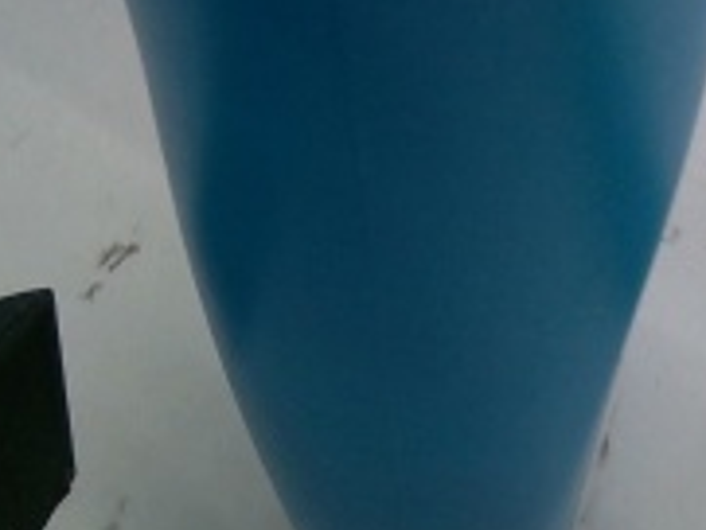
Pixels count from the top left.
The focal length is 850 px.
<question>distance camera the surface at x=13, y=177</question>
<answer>20.4 centimeters</answer>
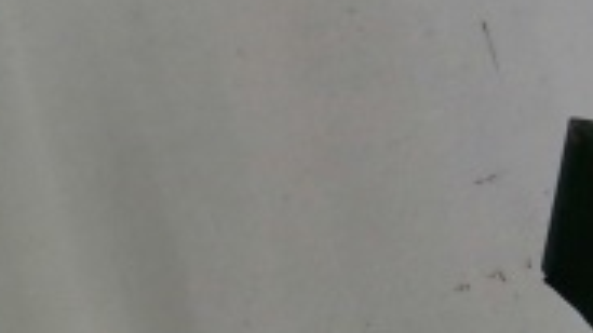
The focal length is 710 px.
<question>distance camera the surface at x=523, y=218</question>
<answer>22.1 centimeters</answer>
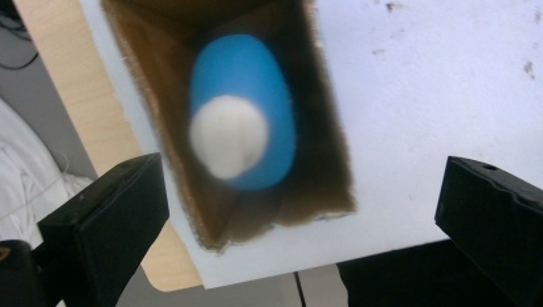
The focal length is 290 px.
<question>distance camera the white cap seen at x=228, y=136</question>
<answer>11.4 centimeters</answer>
